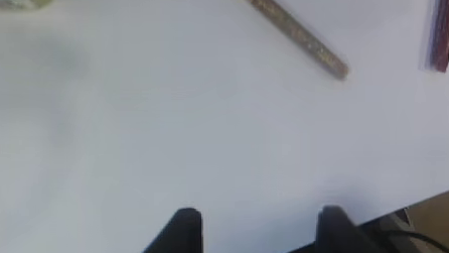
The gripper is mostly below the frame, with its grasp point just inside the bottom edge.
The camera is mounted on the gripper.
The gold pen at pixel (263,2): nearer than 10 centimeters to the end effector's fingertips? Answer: No.
